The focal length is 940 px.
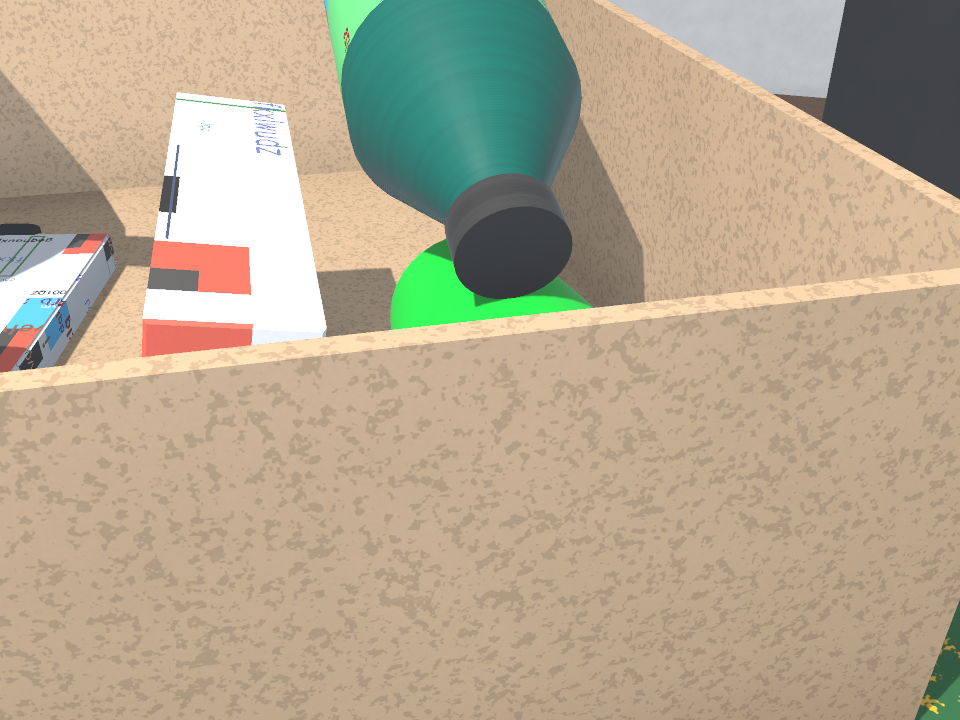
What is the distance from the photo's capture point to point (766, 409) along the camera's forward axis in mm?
159

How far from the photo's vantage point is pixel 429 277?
0.908 feet

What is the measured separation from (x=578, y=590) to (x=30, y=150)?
43.0 centimetres

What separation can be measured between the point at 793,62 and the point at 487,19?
3247 mm

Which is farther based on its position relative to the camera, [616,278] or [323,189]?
[323,189]

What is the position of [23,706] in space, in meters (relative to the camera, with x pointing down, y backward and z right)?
(0.057, -0.155, -0.075)

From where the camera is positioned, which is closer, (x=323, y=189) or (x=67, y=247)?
(x=67, y=247)

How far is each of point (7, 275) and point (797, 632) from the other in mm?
331

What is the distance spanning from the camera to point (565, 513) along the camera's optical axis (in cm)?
16.0

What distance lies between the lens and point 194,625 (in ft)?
0.506

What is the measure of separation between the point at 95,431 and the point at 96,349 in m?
0.250

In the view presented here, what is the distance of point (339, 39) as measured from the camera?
27.9 cm

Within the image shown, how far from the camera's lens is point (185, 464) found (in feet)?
0.452

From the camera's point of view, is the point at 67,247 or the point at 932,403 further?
the point at 67,247

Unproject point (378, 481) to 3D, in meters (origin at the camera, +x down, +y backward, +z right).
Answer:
(0.019, -0.148, -0.016)

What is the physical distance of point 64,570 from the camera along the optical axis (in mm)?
143

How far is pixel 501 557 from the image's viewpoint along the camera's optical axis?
162mm
